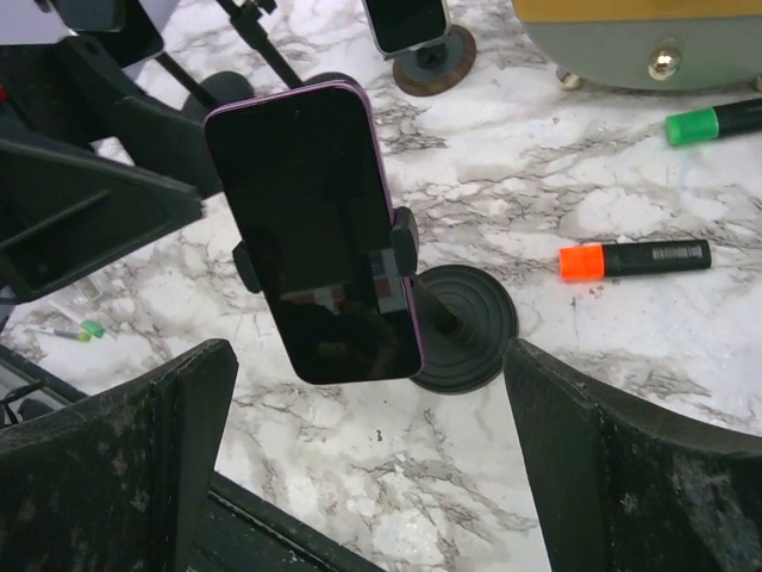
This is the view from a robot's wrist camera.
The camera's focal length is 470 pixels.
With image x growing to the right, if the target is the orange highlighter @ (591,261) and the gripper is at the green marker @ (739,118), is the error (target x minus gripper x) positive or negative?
negative
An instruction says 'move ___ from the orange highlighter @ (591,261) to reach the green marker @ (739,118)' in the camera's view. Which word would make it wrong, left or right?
left
